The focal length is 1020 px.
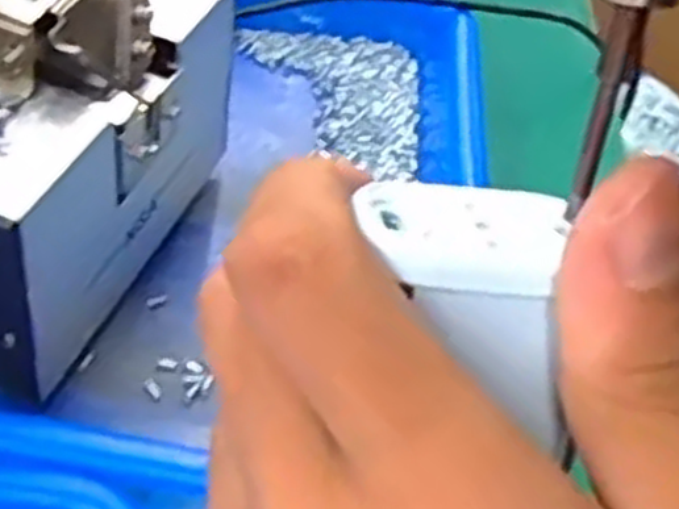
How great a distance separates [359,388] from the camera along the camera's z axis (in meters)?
0.139

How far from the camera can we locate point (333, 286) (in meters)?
0.141

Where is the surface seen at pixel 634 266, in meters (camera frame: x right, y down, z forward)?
(0.037, 0.001, 0.140)

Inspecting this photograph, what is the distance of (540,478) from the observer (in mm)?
138

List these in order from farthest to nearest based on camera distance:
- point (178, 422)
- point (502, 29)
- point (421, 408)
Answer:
point (502, 29)
point (178, 422)
point (421, 408)

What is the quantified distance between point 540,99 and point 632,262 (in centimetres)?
31.6

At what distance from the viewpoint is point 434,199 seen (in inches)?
6.58

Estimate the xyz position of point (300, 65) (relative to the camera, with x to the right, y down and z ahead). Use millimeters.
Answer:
(-16, -77, 416)

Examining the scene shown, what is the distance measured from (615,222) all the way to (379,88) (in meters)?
0.279

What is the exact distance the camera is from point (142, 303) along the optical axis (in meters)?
0.318

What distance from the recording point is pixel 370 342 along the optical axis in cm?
14.0

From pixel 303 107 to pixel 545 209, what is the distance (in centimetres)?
23.8

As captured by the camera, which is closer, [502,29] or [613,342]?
[613,342]

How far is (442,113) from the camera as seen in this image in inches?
16.16

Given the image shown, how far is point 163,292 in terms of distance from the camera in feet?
1.062

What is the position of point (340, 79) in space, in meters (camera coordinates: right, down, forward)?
(0.000, -0.070, 0.411)

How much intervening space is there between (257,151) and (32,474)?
0.539ft

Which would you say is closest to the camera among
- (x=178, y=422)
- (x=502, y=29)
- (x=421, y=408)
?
(x=421, y=408)

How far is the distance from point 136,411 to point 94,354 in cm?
2.3

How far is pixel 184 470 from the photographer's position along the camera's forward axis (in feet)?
0.866

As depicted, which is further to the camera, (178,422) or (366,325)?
(178,422)

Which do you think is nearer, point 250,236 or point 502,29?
point 250,236

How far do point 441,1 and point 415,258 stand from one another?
11.02 inches
